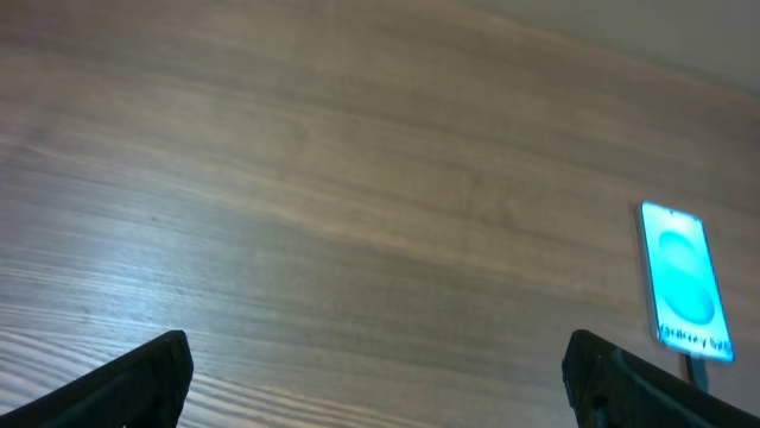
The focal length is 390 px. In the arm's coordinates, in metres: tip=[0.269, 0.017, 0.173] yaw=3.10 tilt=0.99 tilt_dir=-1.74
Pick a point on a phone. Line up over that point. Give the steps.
Phone: pixel (690, 325)
Where the gripper would land: (326, 402)
Error right in the picture ≈ 0.315 m
Error up in the picture ≈ 0.066 m
Picture right, in the arm's axes = (cos(yaw), sin(yaw)) = (cos(3.10), sin(3.10)) = (-0.999, 0.042)
Picture up, in the arm's axes = (-sin(yaw), cos(yaw)) = (-0.042, -0.999)
Move = error right · picture right + error up · picture up = 0.315 · (-0.999, 0.042) + 0.066 · (-0.042, -0.999) = (-0.317, -0.053) m
Goal = tip + move = (0.269, 0.017) + (-0.317, -0.053) = (-0.048, -0.036) m
Length of the move = √((-0.317)² + (-0.053)²) = 0.321 m
Lined up before the move (within 0.02 m)? 0.321 ≥ 0.02, so no
